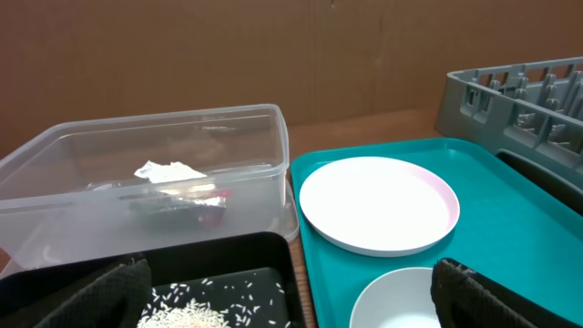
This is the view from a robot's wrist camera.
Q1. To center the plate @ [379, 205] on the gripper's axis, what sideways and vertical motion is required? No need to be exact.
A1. 11 cm right / 14 cm down

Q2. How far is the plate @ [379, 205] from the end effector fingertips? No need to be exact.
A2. 30 cm

